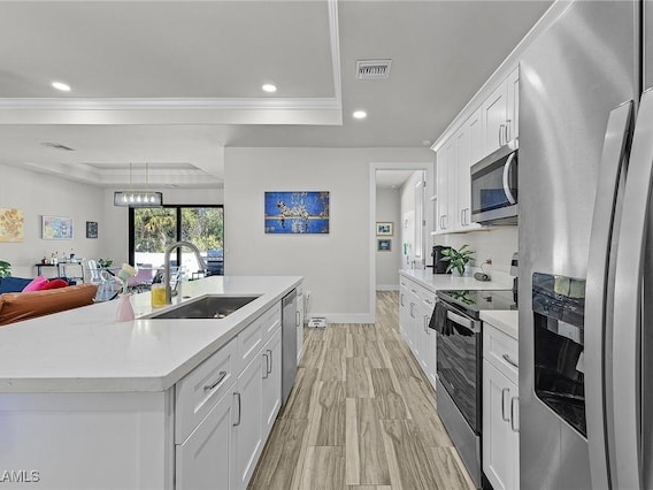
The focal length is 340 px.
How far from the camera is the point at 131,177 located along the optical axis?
8048mm

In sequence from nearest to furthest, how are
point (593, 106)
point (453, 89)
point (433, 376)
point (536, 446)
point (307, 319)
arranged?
1. point (593, 106)
2. point (536, 446)
3. point (433, 376)
4. point (453, 89)
5. point (307, 319)

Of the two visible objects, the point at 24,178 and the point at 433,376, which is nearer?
the point at 433,376

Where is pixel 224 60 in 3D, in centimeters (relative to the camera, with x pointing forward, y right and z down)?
(299, -90, -164)

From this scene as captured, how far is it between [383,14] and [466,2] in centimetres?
50

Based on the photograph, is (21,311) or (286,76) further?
(286,76)

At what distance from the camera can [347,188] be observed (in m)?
5.26

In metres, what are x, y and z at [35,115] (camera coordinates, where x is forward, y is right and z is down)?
(3.97, -3.43, -1.52)

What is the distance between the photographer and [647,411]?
0.54 meters

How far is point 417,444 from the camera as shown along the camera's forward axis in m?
2.04

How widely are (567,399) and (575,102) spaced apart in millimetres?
668

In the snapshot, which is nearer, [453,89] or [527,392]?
[527,392]

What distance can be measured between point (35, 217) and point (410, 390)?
819 cm

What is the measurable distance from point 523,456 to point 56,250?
9234 mm

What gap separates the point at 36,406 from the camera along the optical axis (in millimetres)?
854

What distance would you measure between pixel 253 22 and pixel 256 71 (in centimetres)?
75

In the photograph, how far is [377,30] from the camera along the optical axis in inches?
89.0

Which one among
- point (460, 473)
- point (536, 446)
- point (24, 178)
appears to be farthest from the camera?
point (24, 178)

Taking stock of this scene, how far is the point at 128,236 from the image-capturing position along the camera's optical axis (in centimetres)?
888

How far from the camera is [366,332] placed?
4.67 meters

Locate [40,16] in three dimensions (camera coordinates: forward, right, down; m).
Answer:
(2.45, -2.08, -1.66)

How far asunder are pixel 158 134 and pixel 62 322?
3778mm

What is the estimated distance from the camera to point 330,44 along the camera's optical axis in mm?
2775
